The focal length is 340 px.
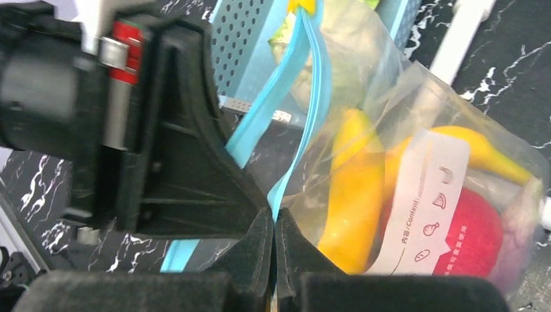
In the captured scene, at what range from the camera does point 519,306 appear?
0.895 feet

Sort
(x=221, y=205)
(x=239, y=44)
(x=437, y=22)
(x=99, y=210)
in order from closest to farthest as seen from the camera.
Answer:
1. (x=99, y=210)
2. (x=221, y=205)
3. (x=437, y=22)
4. (x=239, y=44)

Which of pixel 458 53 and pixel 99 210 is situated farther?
pixel 458 53

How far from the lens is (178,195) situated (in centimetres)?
16.5

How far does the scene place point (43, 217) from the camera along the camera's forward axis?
570 mm

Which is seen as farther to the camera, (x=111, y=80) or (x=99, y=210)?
(x=99, y=210)

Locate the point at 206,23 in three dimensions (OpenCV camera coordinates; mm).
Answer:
(-32, -61, 159)

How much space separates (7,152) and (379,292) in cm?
83.7

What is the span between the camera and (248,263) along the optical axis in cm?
8.5

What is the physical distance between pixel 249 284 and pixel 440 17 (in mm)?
390

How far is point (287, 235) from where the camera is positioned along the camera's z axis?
4.20 inches

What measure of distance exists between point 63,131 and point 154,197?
1.81 inches

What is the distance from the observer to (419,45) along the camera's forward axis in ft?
1.210

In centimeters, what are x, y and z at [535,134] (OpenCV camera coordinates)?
(23.4, -1.9, 30.1)

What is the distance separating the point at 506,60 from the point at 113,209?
0.365 meters

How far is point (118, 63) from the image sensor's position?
0.119m

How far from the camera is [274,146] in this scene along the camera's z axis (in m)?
0.402

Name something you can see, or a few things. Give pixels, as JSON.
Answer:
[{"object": "white printed label", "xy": [432, 199]}, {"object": "smooth curved yellow banana", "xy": [350, 191]}, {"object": "round glossy red apple", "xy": [471, 230]}, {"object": "bag", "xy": [416, 97]}]
